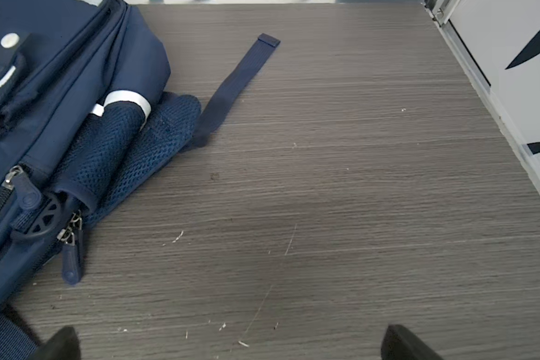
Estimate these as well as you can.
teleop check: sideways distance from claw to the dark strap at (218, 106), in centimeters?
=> Approximately 2.8 cm left.
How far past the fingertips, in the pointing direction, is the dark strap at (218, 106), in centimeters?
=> About 25.2 cm along the axis.
